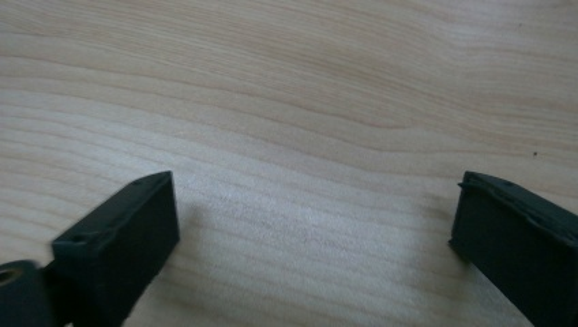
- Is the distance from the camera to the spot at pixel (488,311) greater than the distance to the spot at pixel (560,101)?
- No.
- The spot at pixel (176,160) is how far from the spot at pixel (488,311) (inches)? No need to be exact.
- Measured point to point, the spot at pixel (488,311) and the spot at pixel (176,160) are 4 inches apart.
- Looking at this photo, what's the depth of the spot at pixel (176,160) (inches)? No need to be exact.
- The distance between the lens and the spot at pixel (176,160) is 4 inches.
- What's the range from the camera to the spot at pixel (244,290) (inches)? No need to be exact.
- The camera is separated from the spot at pixel (244,290) by 3 inches.
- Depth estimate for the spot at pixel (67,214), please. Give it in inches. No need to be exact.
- The spot at pixel (67,214) has a depth from the camera of 4 inches.
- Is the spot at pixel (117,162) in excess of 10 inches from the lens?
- No.
